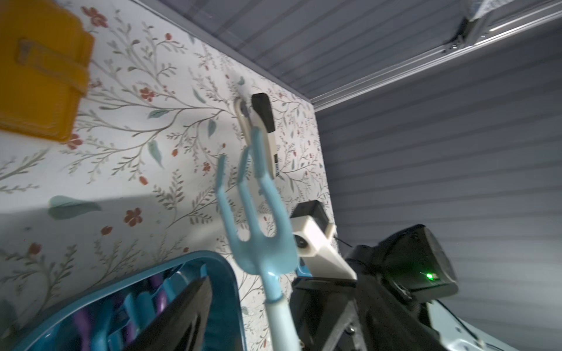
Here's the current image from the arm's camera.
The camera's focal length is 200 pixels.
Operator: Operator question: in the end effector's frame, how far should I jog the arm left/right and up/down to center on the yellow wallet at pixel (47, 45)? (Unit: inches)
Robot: 7.1 inches to the left and 4.1 inches up
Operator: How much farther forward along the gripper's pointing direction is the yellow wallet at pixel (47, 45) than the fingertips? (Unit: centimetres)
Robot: Approx. 11.6 centimetres
